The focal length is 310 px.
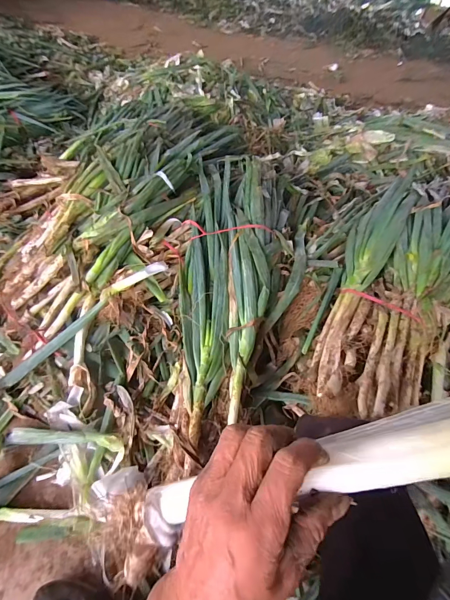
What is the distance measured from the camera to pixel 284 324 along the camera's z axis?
947 mm

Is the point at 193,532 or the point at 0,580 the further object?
the point at 0,580

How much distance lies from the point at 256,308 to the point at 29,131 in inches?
73.01

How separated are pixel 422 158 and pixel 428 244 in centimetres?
87.0

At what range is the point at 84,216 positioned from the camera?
115.2 centimetres

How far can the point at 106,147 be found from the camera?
1310 millimetres

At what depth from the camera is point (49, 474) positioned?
2.439ft

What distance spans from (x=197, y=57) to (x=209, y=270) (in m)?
1.897

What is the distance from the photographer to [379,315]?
2.589 ft

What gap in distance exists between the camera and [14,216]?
50.65 inches

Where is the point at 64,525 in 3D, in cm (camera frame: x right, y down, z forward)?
(-34.9, 48.8, 68.1)

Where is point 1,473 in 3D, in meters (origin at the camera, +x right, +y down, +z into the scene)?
(-0.537, 0.417, 0.755)

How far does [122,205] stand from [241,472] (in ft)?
3.331

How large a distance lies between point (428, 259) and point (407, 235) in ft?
0.370

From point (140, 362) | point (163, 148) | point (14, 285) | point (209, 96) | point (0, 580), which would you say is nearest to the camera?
point (0, 580)

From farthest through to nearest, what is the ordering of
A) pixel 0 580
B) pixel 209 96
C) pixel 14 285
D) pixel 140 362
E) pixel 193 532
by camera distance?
pixel 209 96 > pixel 14 285 > pixel 140 362 > pixel 0 580 > pixel 193 532

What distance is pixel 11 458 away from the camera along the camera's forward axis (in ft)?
2.568

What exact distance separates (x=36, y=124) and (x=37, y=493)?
1.951 metres

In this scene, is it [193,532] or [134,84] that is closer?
[193,532]

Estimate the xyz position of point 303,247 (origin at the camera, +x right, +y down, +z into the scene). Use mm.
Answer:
(250, -168, 996)

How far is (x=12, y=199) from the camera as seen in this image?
4.289 feet

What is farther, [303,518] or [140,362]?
[140,362]

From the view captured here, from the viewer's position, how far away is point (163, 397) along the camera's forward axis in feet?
2.820
